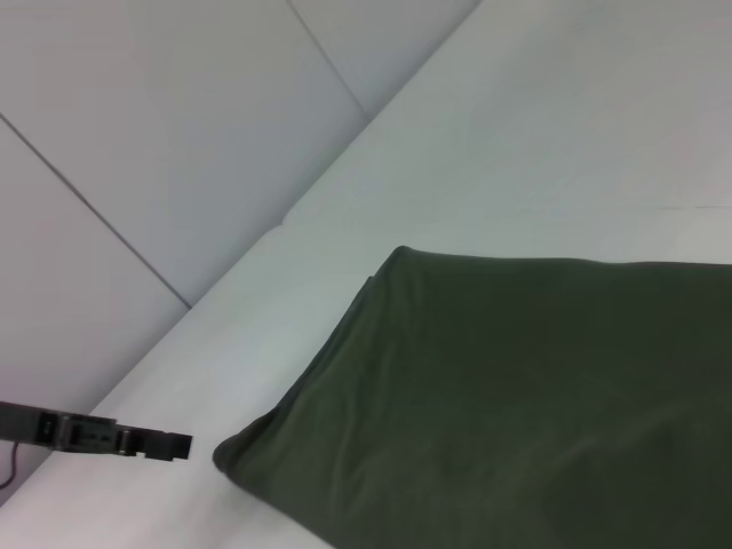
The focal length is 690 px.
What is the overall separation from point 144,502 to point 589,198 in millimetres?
442

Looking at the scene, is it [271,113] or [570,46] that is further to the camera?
[271,113]

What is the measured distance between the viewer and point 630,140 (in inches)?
21.96

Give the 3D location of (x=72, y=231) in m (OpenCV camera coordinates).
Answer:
(-0.351, -0.053, 0.818)

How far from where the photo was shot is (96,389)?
33.42 inches

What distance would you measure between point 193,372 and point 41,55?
393mm

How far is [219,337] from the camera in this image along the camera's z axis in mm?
766

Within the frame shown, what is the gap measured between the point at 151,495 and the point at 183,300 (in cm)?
35.0

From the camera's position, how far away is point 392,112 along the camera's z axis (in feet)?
3.25

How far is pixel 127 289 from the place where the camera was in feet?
2.83

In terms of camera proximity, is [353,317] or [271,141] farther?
[271,141]

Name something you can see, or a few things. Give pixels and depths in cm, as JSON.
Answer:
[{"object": "thin dark bar", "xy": [114, 438], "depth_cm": 45.5}]

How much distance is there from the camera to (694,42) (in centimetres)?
61.5

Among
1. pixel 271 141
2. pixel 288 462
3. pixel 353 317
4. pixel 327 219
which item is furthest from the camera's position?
pixel 271 141

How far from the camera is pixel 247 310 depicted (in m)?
0.77

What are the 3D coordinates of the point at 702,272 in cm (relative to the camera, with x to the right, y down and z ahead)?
(19.0, -0.2, 40.3)

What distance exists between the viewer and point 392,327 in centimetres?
55.0

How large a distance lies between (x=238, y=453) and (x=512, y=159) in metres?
0.36
